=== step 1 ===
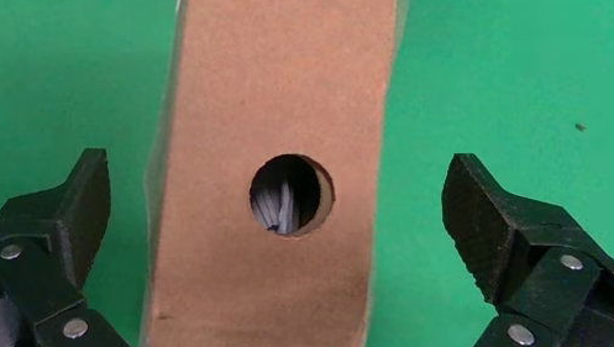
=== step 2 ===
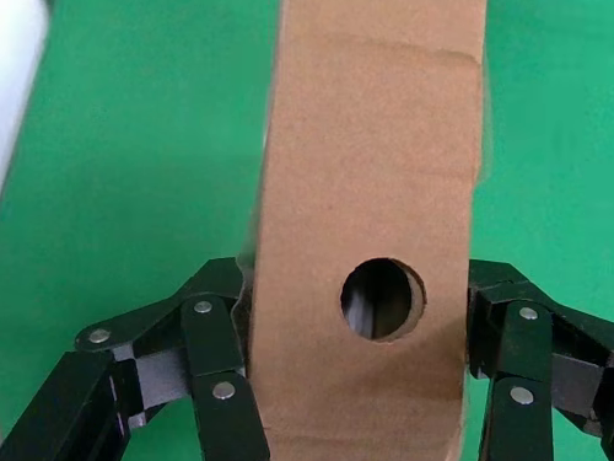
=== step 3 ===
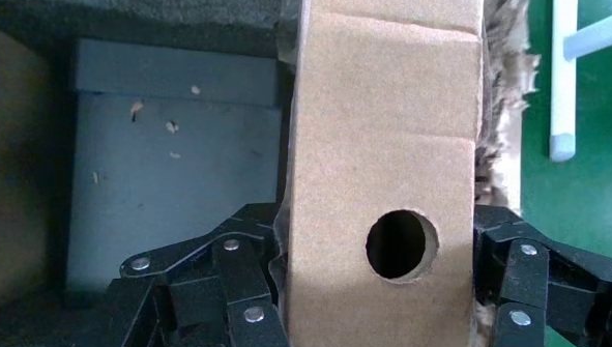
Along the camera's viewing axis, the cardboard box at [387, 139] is twelve centimetres out.
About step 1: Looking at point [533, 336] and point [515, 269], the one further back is point [515, 269].
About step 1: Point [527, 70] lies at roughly forty centimetres from the camera.
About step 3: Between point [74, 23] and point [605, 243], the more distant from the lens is point [605, 243].
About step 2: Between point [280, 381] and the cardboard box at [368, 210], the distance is four centimetres.
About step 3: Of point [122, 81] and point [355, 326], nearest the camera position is point [355, 326].
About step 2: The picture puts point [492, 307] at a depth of twelve centimetres.
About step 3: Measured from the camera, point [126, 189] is forty centimetres away.
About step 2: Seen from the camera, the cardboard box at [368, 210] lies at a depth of twelve centimetres.
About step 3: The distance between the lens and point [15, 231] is thirty-seven centimetres.
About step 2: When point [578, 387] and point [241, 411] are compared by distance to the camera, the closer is point [241, 411].
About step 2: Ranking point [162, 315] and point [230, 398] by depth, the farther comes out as point [162, 315].
